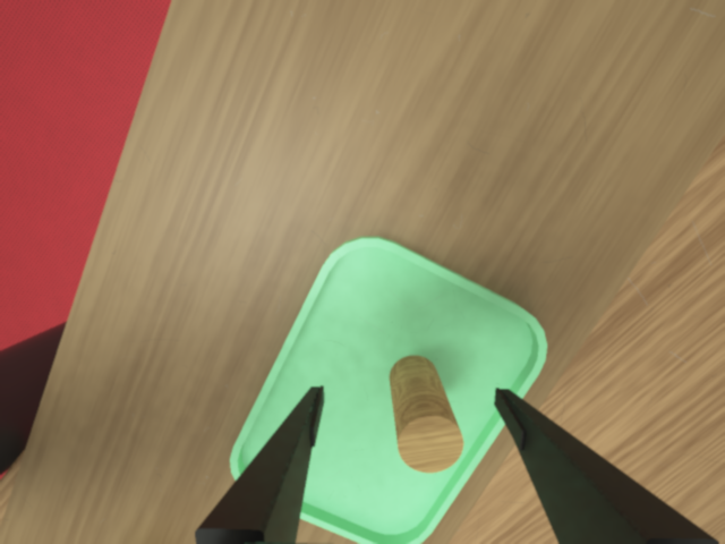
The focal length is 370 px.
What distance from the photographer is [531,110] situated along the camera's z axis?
0.703 feet

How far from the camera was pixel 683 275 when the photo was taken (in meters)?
0.239

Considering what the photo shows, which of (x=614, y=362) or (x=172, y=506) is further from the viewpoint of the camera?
(x=172, y=506)

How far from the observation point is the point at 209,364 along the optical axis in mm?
252

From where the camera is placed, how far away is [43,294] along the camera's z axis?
112.2 cm

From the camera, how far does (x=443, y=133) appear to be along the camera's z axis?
8.56 inches

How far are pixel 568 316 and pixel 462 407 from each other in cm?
9.4

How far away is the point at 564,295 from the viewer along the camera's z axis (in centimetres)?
23.9

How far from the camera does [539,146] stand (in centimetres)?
21.9

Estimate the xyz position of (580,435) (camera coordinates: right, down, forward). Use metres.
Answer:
(0.158, 0.119, 0.265)

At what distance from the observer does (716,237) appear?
23.3cm

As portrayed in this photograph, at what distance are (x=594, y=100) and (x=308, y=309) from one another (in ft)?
0.689

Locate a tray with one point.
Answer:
(355, 360)

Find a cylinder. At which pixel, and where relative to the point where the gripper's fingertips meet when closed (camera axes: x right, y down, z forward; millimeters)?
(423, 416), offset (12, 24, 40)

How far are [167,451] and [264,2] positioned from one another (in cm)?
30.2

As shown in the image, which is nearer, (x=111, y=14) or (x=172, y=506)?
(x=172, y=506)

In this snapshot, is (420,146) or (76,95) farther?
(76,95)

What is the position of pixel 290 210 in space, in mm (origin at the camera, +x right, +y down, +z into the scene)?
(-45, -39, 228)

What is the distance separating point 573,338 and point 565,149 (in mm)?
123
